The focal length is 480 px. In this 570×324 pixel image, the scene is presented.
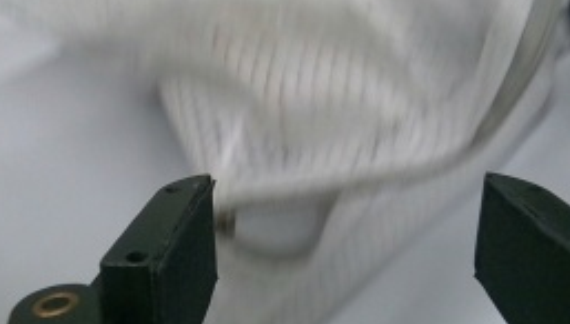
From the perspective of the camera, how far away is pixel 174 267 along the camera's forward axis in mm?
76

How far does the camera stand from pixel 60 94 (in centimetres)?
29.3

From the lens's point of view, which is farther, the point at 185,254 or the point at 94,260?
the point at 94,260

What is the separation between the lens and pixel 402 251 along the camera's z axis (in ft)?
0.645

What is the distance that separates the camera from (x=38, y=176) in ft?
0.809

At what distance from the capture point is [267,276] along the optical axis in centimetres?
19.5

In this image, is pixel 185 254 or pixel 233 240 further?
pixel 233 240

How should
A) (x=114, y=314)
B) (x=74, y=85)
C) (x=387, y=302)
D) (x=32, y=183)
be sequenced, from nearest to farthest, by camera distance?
(x=114, y=314)
(x=387, y=302)
(x=32, y=183)
(x=74, y=85)

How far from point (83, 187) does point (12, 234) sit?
0.037 m

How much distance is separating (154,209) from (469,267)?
14.4 cm

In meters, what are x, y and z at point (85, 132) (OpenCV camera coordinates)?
(-0.109, -0.016, 0.267)

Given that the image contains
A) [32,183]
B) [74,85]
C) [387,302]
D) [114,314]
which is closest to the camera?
[114,314]

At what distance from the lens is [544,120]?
23.8 centimetres

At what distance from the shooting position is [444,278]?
0.610 feet

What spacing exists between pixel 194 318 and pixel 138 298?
0.063ft

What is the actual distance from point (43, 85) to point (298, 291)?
21.4 cm

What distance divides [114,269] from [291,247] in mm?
137

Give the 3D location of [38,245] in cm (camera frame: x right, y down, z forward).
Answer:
(-11.0, 3.7, 21.6)

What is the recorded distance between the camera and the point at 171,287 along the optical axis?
0.075 metres

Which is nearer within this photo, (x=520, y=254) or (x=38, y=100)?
(x=520, y=254)

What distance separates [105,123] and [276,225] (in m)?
0.123

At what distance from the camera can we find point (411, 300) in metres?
0.181

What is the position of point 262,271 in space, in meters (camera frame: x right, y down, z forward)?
(-0.009, 0.045, 0.196)
